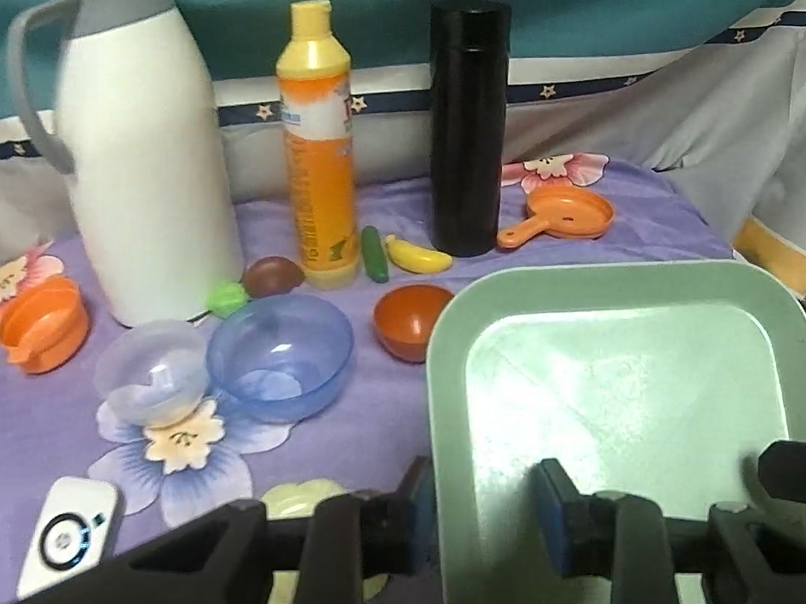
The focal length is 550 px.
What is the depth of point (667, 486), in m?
0.16
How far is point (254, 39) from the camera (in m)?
0.40
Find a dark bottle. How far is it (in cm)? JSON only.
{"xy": [468, 32], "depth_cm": 38.0}
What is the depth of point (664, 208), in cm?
60.9
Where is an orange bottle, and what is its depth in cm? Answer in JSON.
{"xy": [314, 65], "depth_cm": 34.0}
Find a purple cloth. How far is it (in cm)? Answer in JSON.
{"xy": [13, 432], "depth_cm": 32.1}
